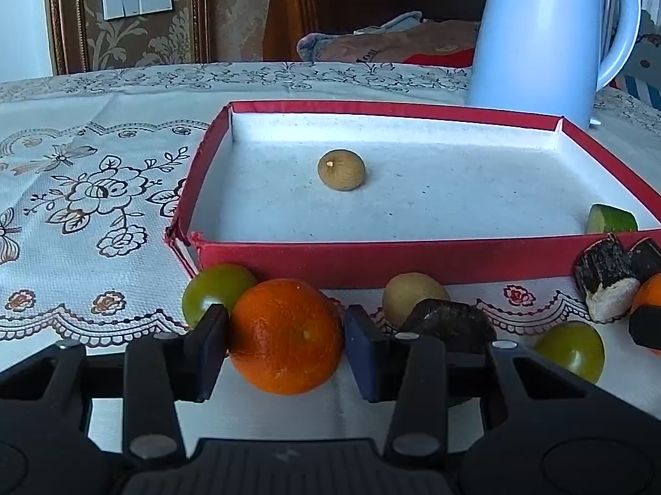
### A laser rangefinder at the camera fires one pulse that strikes both the longan and the orange @ (288, 336). Does the reflection off the longan come back earlier?
no

### Someone says the longan is nearer to the camera than the orange @ (288, 336). Are they right?
no

